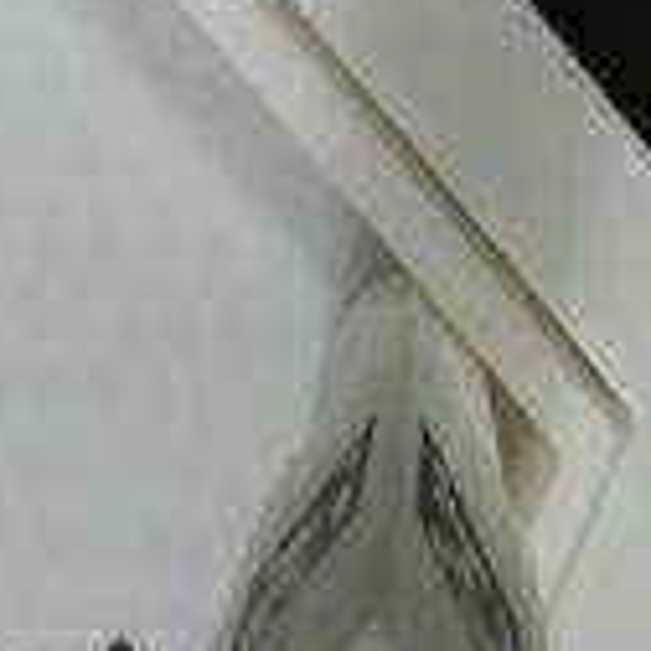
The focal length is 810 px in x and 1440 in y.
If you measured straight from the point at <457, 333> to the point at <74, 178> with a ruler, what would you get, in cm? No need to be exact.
7

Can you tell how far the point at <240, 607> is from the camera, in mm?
98

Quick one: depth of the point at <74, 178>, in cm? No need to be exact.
15

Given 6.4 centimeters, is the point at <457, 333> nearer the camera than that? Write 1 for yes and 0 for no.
0

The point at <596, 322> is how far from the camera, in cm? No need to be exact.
12

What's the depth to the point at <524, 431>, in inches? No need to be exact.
5

